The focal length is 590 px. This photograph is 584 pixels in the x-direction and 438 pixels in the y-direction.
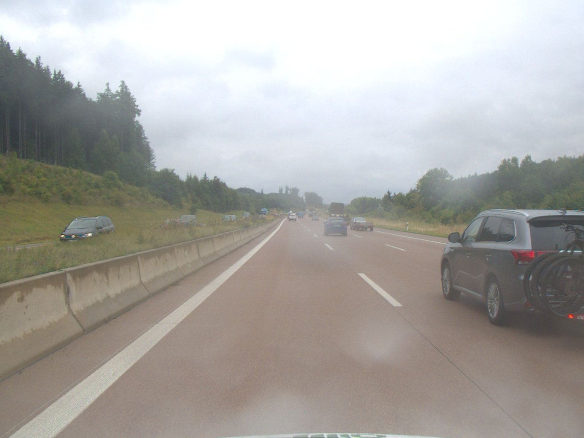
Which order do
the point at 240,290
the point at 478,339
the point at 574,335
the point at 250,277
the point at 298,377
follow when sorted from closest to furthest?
the point at 298,377
the point at 574,335
the point at 478,339
the point at 240,290
the point at 250,277

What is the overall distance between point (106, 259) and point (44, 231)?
57.5 metres

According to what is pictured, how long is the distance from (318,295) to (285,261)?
875 centimetres

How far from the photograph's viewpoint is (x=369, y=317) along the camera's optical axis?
913 cm

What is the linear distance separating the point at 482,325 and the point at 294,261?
12116 mm

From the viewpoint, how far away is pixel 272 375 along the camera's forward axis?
580 cm

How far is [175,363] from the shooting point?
6250mm

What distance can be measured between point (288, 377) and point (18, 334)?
284cm

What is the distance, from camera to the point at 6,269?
7161 millimetres

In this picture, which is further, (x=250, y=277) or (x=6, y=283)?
(x=250, y=277)

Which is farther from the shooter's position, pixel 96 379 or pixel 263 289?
pixel 263 289

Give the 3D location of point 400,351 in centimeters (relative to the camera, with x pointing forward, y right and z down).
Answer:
(686, 126, 147)

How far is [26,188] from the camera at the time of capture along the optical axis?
7317cm

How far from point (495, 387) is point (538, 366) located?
99 cm

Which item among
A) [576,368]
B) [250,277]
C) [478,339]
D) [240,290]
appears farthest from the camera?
[250,277]

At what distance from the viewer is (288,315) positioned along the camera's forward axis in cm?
928

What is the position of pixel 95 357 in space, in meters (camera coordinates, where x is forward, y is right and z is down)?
(6.49, -2.14, 1.44)

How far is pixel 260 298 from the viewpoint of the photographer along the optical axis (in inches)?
449

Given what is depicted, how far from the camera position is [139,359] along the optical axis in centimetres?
643

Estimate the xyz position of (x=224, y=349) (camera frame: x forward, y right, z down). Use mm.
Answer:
(6945, -791, 1457)

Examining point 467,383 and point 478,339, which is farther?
point 478,339

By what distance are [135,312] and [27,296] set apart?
10.4ft

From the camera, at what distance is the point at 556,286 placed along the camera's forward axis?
6623 mm
